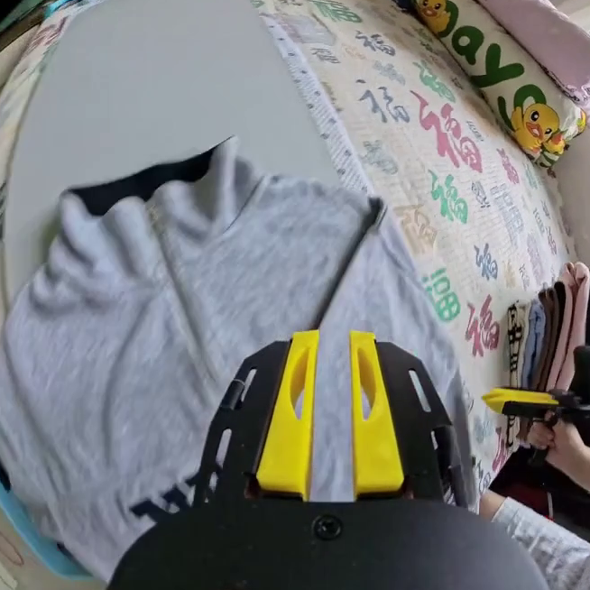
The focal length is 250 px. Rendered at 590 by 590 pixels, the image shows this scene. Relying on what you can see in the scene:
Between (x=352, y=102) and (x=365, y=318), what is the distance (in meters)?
0.365

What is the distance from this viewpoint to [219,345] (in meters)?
0.242

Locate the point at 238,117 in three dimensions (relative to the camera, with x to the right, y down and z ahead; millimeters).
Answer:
(-81, -234, 291)

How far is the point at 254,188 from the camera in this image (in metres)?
0.258

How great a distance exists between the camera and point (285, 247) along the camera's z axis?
0.278 metres

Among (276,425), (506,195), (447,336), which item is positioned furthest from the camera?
(506,195)

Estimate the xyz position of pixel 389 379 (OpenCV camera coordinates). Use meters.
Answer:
(0.035, 0.031, 0.085)

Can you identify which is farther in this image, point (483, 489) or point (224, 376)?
point (483, 489)

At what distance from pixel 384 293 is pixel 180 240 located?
244 mm

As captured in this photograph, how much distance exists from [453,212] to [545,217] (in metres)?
0.656

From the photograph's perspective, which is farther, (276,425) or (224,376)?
(224,376)

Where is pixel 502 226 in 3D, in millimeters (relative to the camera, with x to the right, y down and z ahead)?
(464, -176, 448)

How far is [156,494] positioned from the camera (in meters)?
0.194

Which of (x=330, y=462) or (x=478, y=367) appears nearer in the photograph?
(x=330, y=462)

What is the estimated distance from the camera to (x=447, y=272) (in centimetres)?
36.4

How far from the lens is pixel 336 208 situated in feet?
1.011

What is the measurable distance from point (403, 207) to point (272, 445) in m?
0.378

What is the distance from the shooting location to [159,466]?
0.203 metres

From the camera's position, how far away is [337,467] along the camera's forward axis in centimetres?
25.1

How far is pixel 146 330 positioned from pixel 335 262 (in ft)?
0.708

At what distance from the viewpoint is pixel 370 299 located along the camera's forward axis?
0.302m

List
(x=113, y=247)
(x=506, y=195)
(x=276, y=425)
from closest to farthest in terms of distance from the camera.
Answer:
(x=276, y=425), (x=113, y=247), (x=506, y=195)

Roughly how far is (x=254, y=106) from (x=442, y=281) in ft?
1.244
